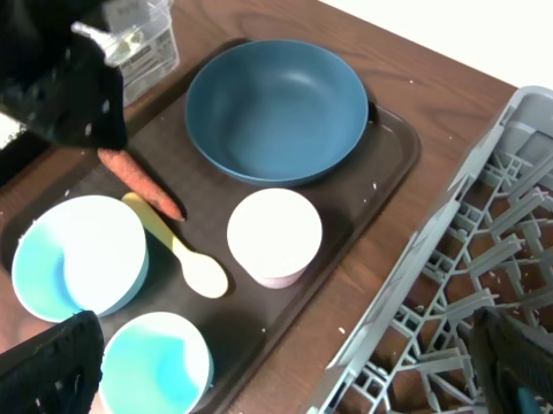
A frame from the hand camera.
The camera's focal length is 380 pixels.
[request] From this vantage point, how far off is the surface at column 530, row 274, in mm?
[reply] 359 millimeters
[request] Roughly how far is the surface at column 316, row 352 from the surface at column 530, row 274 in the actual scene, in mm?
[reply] 222 millimeters
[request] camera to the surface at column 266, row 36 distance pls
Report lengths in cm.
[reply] 52.7 centimeters
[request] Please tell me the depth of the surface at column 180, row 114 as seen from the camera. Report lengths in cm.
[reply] 46.5 centimeters
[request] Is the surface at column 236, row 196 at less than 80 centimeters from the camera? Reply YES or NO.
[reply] YES
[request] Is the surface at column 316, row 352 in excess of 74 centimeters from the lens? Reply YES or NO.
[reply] NO
